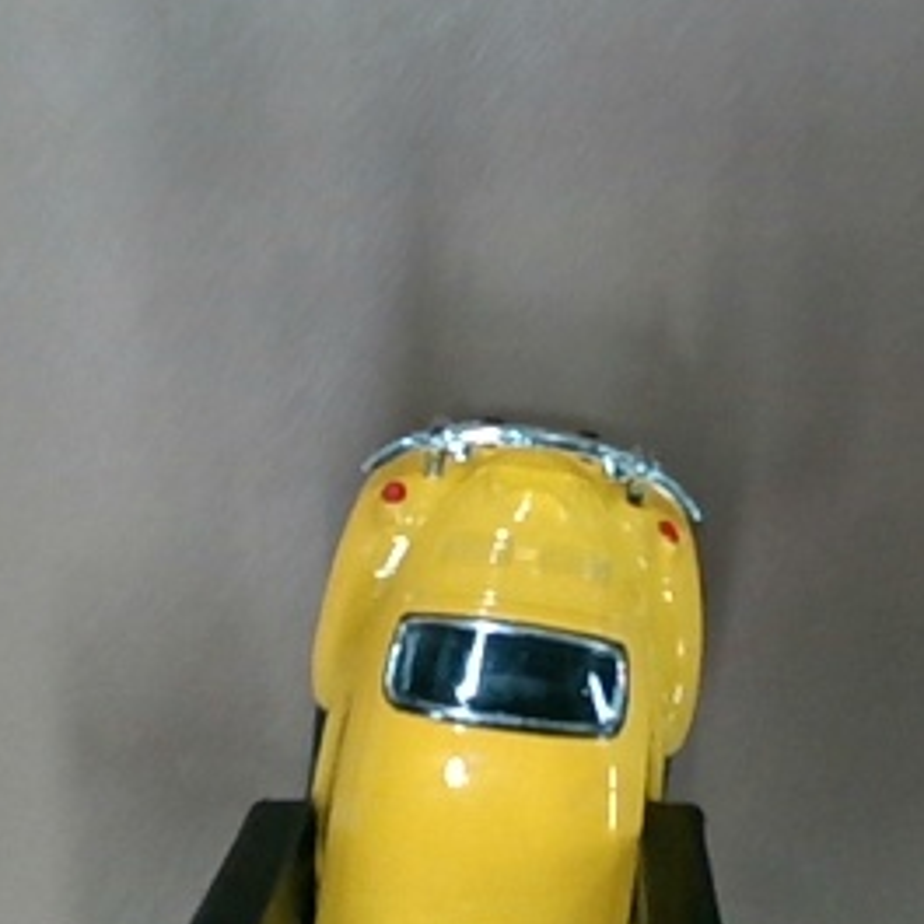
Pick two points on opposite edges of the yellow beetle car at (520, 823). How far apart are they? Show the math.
Actual span ≈ 3.6 cm
Endpoints: (314, 800), (637, 837)
Apparent span = √((637 − 314)² + (837 − 800)²) = 325 px
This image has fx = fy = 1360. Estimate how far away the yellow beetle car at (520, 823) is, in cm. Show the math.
Distance = focal length × actual span / apparent span = 1360 × 3.6 / 325 = 15.1 cm
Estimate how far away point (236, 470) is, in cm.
17.3
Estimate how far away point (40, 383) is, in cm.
17.1
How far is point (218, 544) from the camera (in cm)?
17.4
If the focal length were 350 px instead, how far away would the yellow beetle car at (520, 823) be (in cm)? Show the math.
Distance = focal length × actual span / apparent span = 350 × 3.6 / 325 = 3.9 cm
